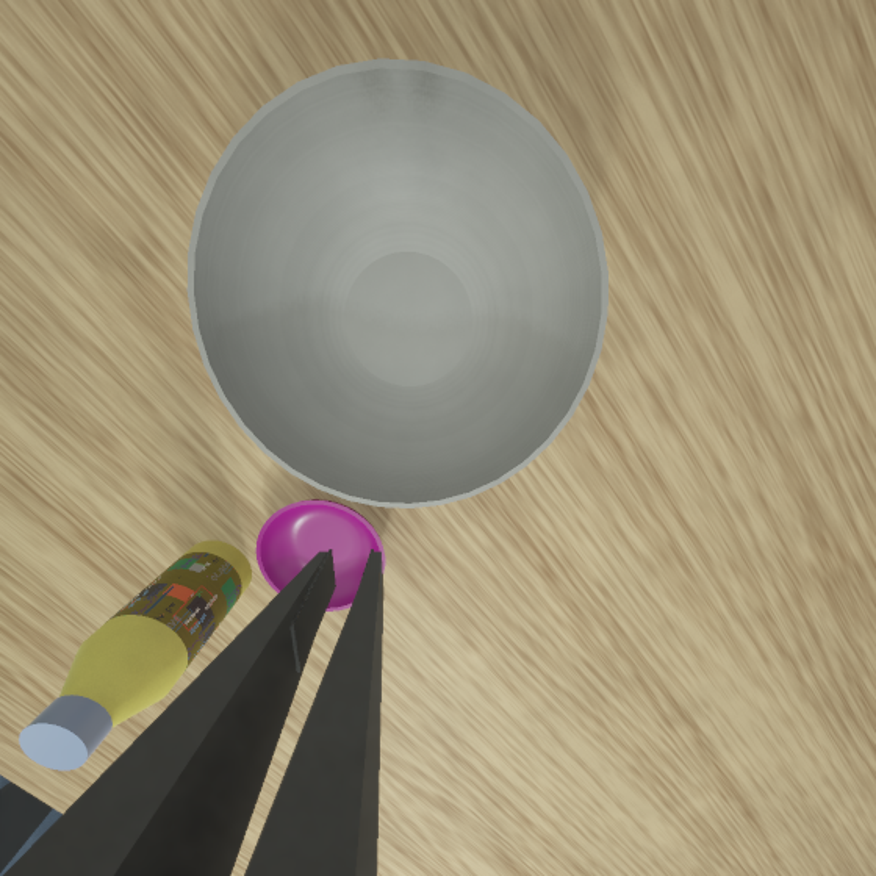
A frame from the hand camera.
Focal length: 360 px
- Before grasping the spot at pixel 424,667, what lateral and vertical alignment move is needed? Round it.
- 2 centimeters to the right, 20 centimeters down
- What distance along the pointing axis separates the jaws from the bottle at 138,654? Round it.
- 4 centimeters
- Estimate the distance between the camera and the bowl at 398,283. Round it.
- 22 centimeters
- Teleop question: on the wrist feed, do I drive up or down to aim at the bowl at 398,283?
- Up
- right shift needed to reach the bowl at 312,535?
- No
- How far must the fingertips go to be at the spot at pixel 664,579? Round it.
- 27 centimeters
